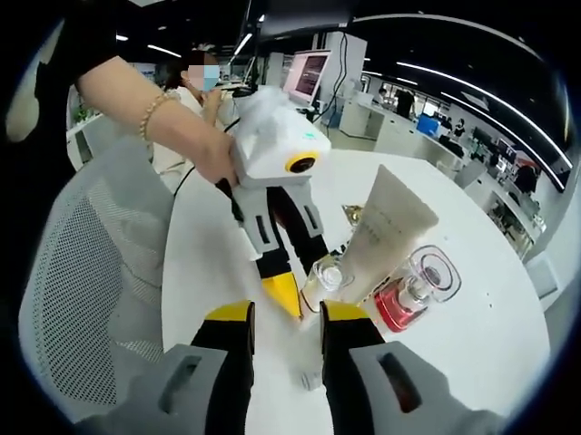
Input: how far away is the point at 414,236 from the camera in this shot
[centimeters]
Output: Around 10cm.
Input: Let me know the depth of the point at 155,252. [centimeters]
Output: Around 26cm.
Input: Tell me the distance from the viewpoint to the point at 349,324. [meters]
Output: Around 0.08m.
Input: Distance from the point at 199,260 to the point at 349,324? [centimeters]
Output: Around 24cm.
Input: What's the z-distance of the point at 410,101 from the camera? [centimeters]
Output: Around 306cm.
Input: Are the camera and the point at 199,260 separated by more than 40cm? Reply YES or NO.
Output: NO.
